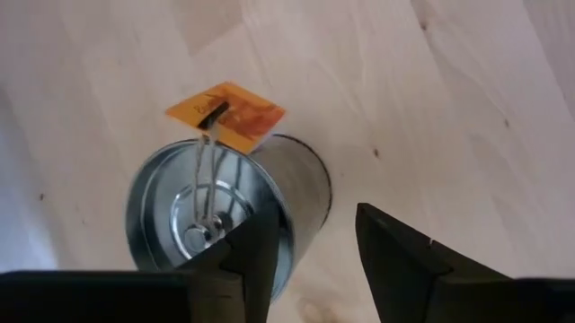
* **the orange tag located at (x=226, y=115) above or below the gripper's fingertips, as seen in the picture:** Above
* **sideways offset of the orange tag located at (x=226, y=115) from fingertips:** Left: 0.036 m
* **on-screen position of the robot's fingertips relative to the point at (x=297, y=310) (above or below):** Above
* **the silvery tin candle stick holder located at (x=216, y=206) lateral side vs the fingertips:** Left
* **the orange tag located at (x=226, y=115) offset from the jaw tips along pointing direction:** 0.022 m
